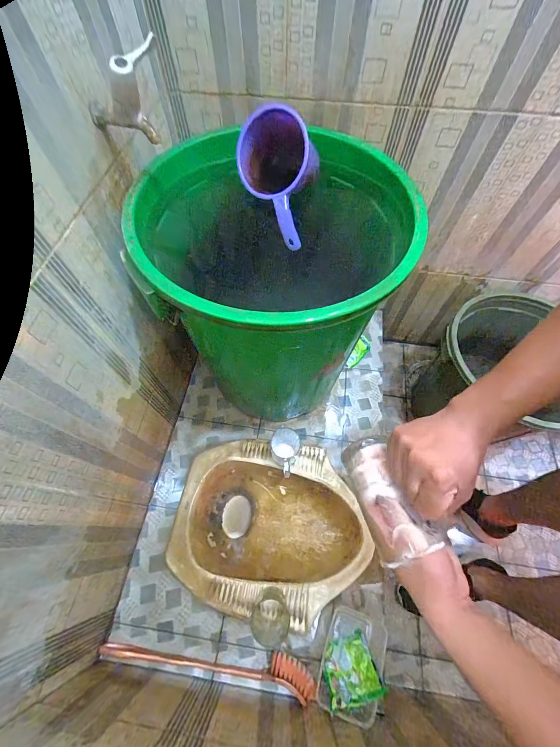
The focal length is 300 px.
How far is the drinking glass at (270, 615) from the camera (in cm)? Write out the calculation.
Opposite edges: (276, 588), (265, 649)
True size: about 12.9 cm
Apparent size = sqrt((276 - 265)^2 + (649 - 588)^2) = 62 px
Depth = focal length * true size / apparent size = 300 * 12.9 / 62 = 62.4 cm
